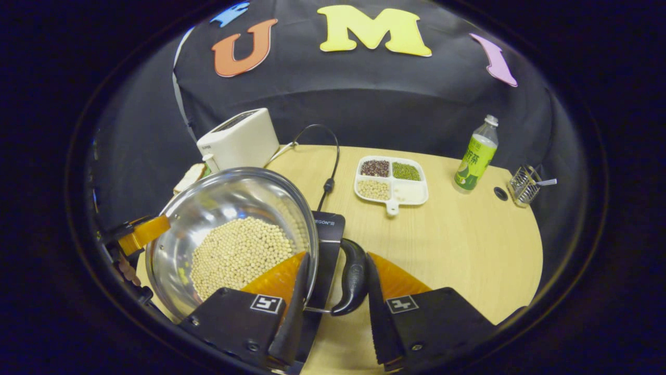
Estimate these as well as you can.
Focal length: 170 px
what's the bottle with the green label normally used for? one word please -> drinking
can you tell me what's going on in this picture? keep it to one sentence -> a two-fingered gripper is by the black handle of a shiny metal pan full of pale round beans, on a wooden table with a divided white dish, a bottle and a white appliance, and big colourful letters on the dark cloth behind.
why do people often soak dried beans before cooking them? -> so they cook faster
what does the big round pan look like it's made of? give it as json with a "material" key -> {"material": "metal"}
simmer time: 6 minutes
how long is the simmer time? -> 6 minutes
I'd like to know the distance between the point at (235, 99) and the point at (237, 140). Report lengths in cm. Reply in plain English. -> About 37.2 centimeters apart.
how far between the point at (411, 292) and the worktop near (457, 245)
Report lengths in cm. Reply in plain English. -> Best guess: 23.4 centimeters.
